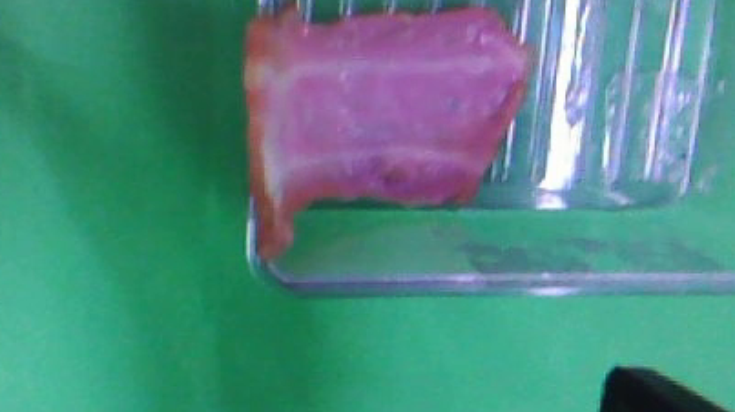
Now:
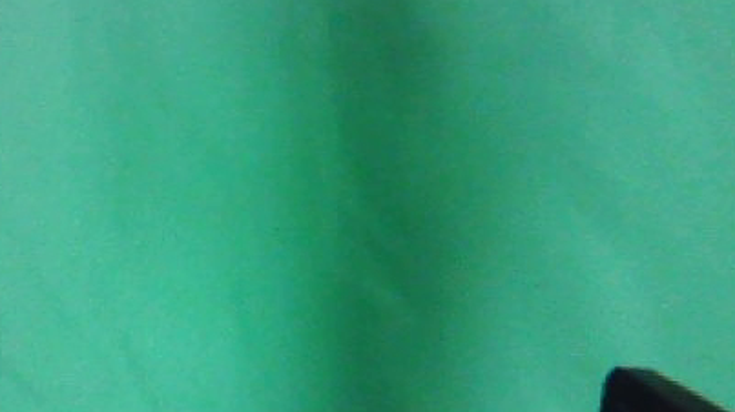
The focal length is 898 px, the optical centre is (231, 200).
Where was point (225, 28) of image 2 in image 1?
[86, 353]
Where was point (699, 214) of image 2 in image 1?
out of view
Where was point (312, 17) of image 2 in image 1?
[205, 336]
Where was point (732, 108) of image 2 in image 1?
out of view
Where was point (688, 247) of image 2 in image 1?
out of view
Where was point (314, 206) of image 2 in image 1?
out of view
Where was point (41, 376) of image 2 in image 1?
out of view
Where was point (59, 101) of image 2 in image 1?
out of view
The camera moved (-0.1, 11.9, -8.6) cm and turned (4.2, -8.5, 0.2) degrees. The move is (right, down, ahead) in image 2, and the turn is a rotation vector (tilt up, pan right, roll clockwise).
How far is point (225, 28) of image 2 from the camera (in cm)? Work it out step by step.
Match in image 1: (86, 353)
Lens distortion: small
Without the rotation = (86, 353) rotated by (-4.2, 8.5, -0.2) degrees = (220, 420)
Parallax in y = 420 - 28 = 392 px
Pixels from centre = 420 - 200 = 220 px
Depth = (focal length * move down - pixels from centre * move ahead) / parallax = (898 * 11.9 - 220 * (-8.6)) / 392 = (10686.2 - (-1892)) / 392 = 12578.2 / 392 = 32.1 cm
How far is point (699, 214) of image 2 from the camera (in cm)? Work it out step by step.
Match in image 1: out of view, so can't triangulate
Depth: about 33.1 cm
